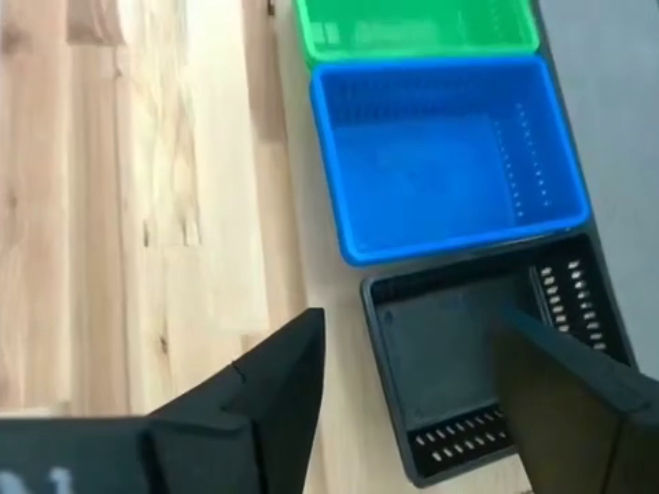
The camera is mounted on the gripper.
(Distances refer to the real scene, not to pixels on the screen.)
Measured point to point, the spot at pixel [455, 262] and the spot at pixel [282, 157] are 6 inches apart.
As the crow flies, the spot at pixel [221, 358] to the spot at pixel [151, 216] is 5 inches.
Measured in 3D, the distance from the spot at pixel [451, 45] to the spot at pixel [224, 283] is 10 inches.
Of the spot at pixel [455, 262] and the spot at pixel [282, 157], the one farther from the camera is the spot at pixel [282, 157].
